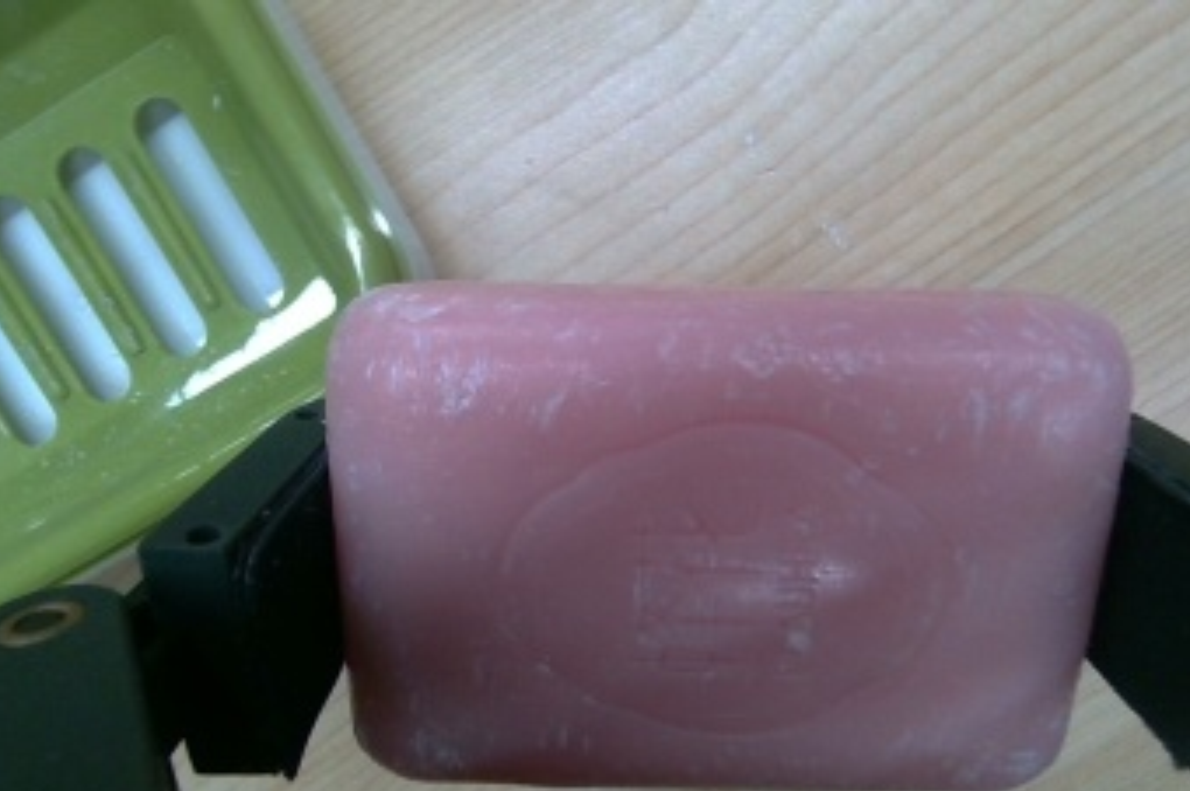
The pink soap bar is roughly 50 millimetres across.
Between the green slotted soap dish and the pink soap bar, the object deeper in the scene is the green slotted soap dish.
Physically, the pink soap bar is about 76 millimetres in length.
